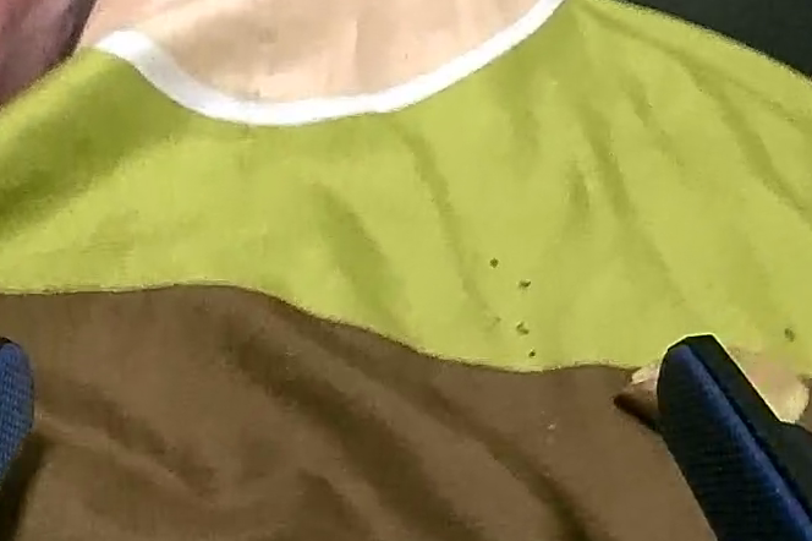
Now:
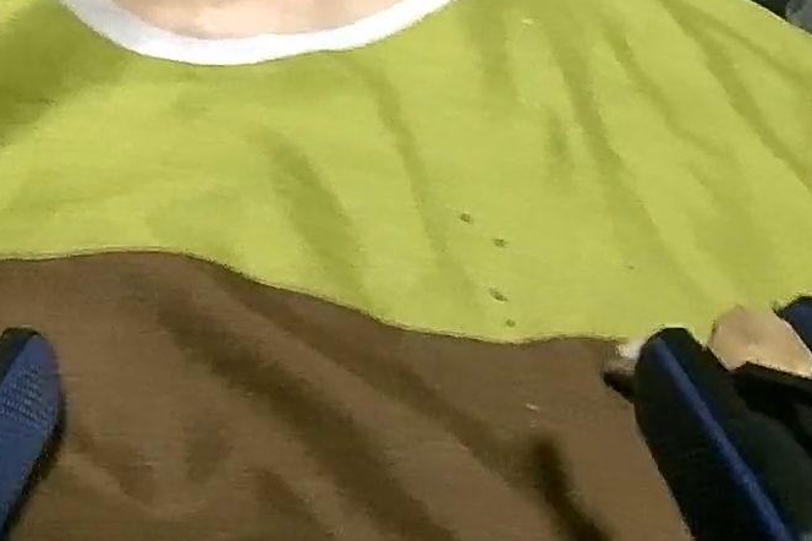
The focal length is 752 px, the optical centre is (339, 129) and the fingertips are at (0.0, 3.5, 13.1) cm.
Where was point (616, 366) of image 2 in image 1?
[630, 391]
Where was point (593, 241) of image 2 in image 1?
[609, 281]
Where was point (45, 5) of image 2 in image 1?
[119, 69]
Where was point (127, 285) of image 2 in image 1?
[193, 314]
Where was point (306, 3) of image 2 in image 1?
[350, 69]
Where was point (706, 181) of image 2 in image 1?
[717, 226]
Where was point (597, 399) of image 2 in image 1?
[612, 421]
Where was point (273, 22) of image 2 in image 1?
[321, 87]
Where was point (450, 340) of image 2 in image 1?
[479, 369]
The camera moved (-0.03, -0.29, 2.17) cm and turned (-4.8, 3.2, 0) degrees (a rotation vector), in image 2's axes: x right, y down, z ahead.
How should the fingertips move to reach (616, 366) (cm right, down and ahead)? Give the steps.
Match in image 1: (630, 391)
Lens distortion: too large to triangulate
Depth ≈ 15.3 cm
Right of the camera ≈ 6.2 cm
Down from the camera ≈ 5.2 cm
From the fingertips = (right, down, depth) - fingertips = (6.2, 5.2, 15.3) - (0.0, 3.5, 13.1) = (6.2, 1.7, 2.2) cm
Between the fingers? no
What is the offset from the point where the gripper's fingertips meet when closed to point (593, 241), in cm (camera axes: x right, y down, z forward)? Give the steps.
Match in image 1: (609, 281)
Lens distortion: too large to triangulate
Depth ≈ 18.2 cm
Right of the camera ≈ 6.5 cm
Down from the camera ≈ 2.8 cm
From the fingertips = (right, down, depth) - fingertips = (6.5, 2.8, 18.2) - (0.0, 3.5, 13.1) = (6.5, -0.7, 5.1) cm
Between the fingers? no
